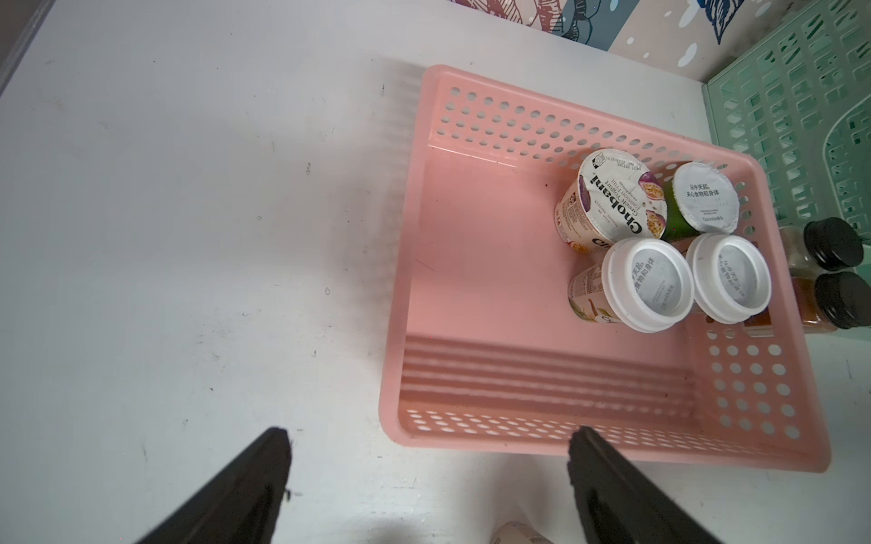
In the wrist camera image, the vertical offset of the Chobani cup @ 613,198 from the gripper's pointing line is 14 millimeters up.
Along where the gripper points, the separation between its tips and the pink basket @ 470,291 is 181 millimeters.
The side offset from the fingertips to the pink basket @ 470,291 works out to 37 millimeters right.
